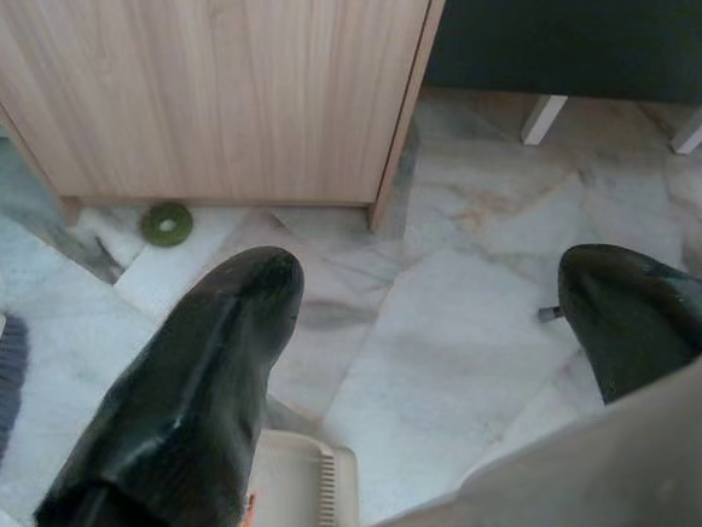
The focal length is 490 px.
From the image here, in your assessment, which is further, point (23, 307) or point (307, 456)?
point (23, 307)

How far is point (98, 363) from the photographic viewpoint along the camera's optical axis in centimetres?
74.4

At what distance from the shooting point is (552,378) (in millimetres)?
827

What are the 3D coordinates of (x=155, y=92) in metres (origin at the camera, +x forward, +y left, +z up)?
(0.627, 0.254, 0.222)

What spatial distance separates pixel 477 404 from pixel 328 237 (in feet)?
1.28

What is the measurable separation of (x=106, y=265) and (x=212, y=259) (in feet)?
0.58

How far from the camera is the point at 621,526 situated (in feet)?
0.22

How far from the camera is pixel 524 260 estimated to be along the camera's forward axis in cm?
94.1

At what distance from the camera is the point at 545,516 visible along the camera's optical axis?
79 mm

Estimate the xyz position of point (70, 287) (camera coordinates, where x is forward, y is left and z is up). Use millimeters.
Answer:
(800, 464, -39)

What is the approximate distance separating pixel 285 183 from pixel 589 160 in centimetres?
73.0

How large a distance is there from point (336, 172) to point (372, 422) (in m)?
0.40

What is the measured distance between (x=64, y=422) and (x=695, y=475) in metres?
0.81

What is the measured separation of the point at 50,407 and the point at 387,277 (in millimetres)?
565

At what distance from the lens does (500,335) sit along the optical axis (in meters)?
0.85

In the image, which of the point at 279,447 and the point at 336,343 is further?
the point at 336,343

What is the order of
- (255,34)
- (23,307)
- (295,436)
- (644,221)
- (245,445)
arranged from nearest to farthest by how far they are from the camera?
(245,445), (255,34), (295,436), (23,307), (644,221)

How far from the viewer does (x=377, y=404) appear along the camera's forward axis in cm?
76.6

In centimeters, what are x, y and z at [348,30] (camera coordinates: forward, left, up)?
(57.0, 0.3, 27.3)

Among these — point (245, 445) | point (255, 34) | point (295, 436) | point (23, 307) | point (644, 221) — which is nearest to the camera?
point (245, 445)

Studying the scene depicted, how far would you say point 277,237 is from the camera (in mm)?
897

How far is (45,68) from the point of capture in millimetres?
586

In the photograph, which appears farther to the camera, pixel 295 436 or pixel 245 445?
pixel 295 436
